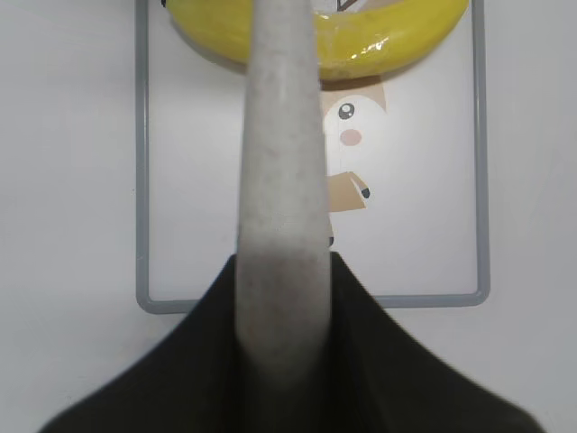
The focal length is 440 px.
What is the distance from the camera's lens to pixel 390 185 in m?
0.284

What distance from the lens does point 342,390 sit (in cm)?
8.3

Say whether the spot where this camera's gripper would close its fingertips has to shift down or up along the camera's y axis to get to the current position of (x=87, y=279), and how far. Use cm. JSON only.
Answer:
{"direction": "down", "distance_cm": 2.5}

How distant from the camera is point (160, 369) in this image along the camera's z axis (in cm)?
7.0

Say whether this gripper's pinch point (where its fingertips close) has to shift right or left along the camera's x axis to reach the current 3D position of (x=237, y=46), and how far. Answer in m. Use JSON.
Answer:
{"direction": "left", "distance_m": 0.029}

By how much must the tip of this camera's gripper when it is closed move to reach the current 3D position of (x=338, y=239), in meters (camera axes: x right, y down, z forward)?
(0.032, 0.000, 0.162)

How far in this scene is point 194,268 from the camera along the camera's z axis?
282 mm

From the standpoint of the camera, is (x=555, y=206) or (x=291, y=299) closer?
(x=291, y=299)

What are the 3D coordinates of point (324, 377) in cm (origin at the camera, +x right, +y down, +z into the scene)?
(0.6, 3.4, 8.5)

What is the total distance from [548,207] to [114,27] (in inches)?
11.94

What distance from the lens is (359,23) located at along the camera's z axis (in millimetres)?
256

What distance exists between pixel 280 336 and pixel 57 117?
26.6 cm

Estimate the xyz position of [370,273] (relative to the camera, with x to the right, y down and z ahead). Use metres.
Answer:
(0.051, 0.047, 0.283)

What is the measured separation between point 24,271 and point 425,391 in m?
0.293

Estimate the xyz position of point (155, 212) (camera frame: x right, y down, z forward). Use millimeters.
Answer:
(-86, 8, 282)

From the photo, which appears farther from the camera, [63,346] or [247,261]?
[63,346]

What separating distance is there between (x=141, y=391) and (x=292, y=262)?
3.2cm

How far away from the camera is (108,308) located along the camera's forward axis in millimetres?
286

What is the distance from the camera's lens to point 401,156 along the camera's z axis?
11.20 inches

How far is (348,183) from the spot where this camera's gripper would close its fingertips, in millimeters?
171

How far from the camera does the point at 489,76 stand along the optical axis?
0.288 m

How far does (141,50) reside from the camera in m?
0.285

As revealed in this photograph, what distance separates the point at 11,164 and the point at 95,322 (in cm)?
11.5

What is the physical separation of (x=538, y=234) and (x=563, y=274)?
1.21 inches

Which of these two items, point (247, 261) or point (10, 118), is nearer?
point (247, 261)
